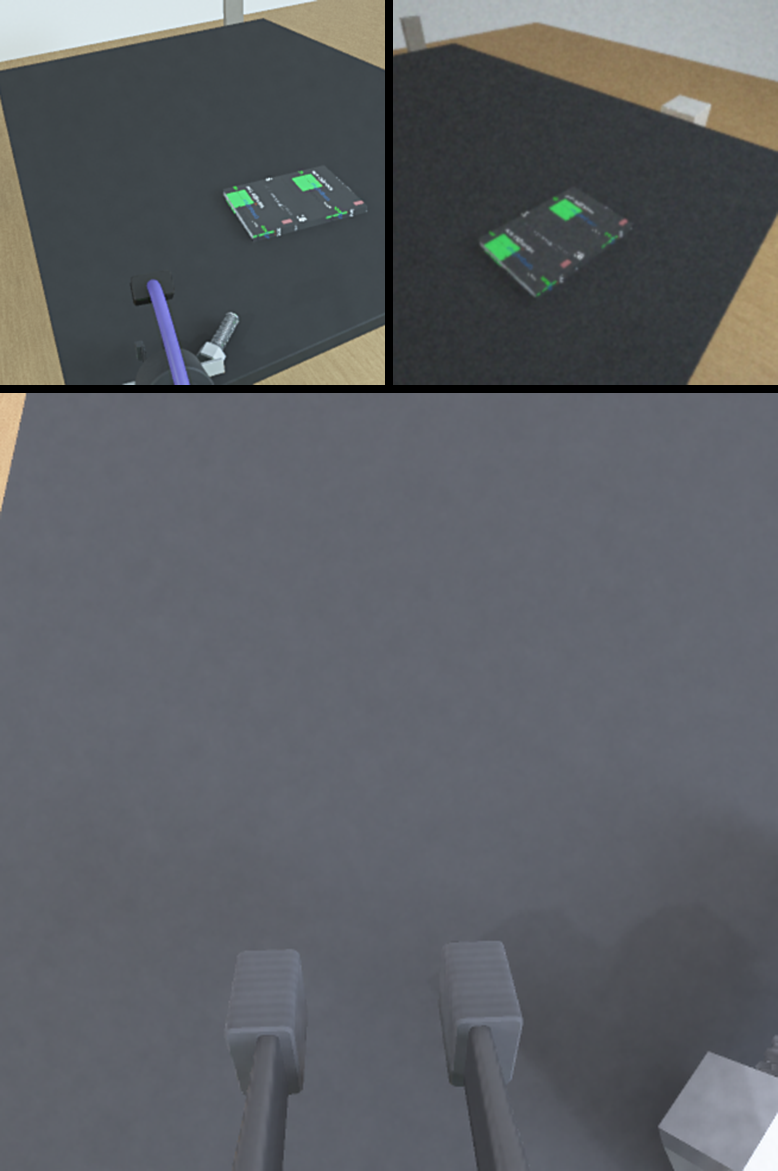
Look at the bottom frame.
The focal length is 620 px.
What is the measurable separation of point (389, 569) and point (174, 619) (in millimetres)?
74

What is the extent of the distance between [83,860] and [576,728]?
141 millimetres

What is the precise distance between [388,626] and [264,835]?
0.079m

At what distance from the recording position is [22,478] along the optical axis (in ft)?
0.804

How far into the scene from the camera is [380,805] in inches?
6.64

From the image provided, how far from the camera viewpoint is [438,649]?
19.2 cm

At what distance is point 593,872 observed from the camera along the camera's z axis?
157 mm

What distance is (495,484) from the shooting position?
22.6cm

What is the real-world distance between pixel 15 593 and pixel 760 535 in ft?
0.835

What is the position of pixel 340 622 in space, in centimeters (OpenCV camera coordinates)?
(-1.5, -5.2, 20.0)

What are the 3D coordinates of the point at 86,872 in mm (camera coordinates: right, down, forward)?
(-82, 24, 164)

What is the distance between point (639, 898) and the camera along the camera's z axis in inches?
6.04

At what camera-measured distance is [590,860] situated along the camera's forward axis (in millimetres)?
158

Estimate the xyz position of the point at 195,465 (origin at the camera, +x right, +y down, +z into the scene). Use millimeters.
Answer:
(-76, -125, 242)

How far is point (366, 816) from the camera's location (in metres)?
0.167

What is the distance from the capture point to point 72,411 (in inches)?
10.40
